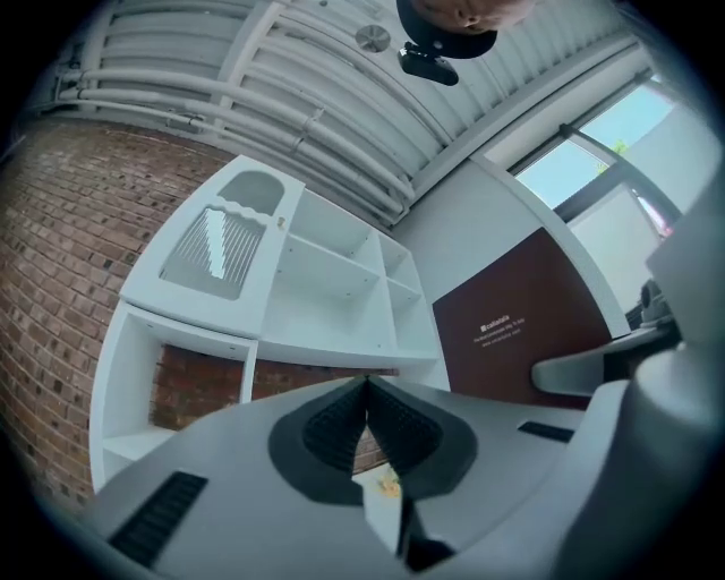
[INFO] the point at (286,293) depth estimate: 637 millimetres
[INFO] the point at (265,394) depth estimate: 474 millimetres
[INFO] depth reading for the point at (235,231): 357 millimetres
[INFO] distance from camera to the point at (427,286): 1220 millimetres
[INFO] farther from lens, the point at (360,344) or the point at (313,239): The point at (313,239)
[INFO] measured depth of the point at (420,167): 1431 millimetres
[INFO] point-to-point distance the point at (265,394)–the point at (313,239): 718 millimetres
